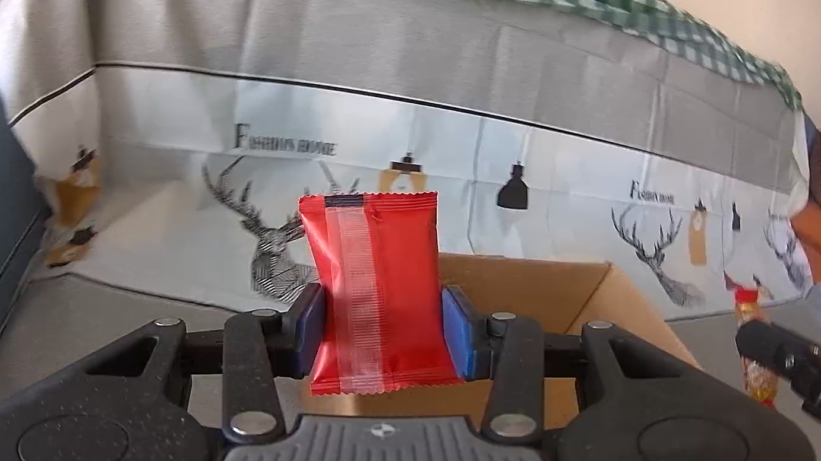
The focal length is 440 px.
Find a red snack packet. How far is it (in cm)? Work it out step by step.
Pixel: (374, 248)
Endpoints: (373, 194), (386, 391)
Span in the image = sqrt((386 - 373)**2 + (391 - 194)**2) = 197 px
Actual span ~ 7.0 cm
Distance from the camera = focal length * actual span / span in the image = 440 * 7.0 / 197 = 15.6 cm
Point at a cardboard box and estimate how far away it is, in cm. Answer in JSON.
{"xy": [562, 296], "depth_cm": 39.0}
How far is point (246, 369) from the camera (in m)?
0.074
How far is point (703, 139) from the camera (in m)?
0.697
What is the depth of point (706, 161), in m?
0.709
